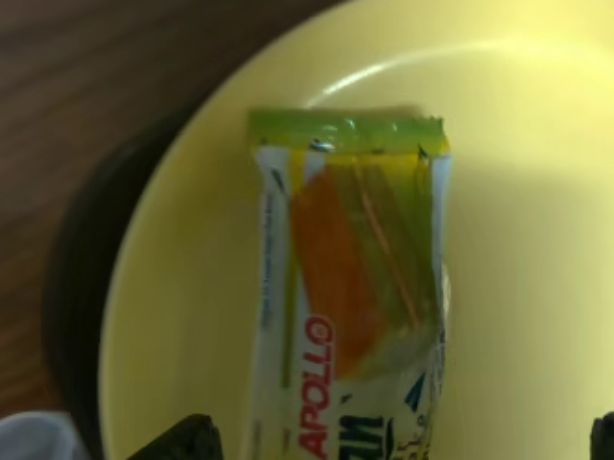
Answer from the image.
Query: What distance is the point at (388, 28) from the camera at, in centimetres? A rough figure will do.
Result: About 15 cm from the camera.
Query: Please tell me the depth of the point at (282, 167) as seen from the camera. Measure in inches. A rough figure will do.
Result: It's about 6 in away.
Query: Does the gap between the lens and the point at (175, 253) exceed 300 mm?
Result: No
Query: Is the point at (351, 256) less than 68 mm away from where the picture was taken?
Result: No
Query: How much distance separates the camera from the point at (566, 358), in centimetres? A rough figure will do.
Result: Roughly 14 cm from the viewpoint.
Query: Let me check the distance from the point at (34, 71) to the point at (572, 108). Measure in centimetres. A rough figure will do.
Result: Around 16 cm, point to point.
